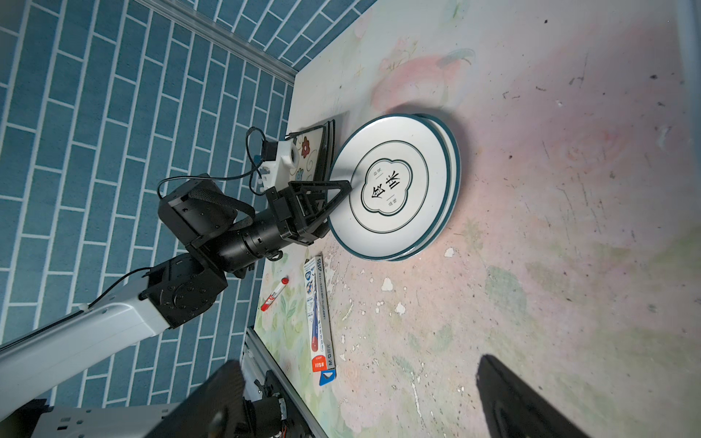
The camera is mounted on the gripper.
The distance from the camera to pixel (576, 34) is 21.3 centimetres.
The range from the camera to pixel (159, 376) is 62.9 centimetres.
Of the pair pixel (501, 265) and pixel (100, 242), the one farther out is pixel (100, 242).
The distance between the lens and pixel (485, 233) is 24.9 centimetres.
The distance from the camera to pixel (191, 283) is 27.9 centimetres.
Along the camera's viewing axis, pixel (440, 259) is 28.4 centimetres out.
